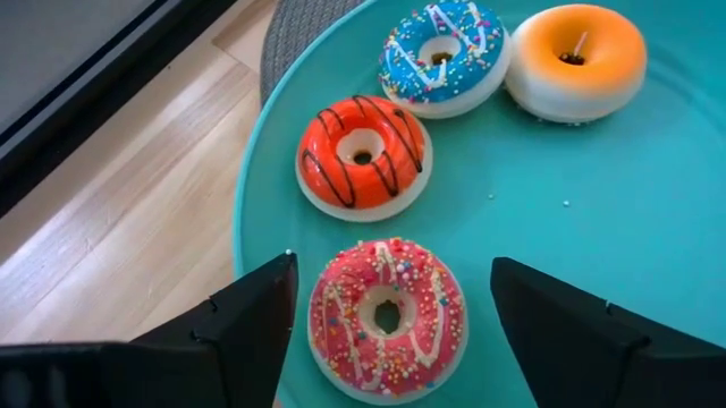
proximity winner point 622,262 vs point 538,319 ... Point 538,319.
d(the small pink sprinkled donut at 387,320, the teal plate at 590,204) ... 8.2 cm.
d(point 124,180, point 382,238) ... 12.5 cm.
point 135,245 depth value ... 15.5 cm.
Distance (point 545,172, point 538,319) ... 6.9 cm.
depth reading for the teal plate at 590,204 ... 12.9 cm.
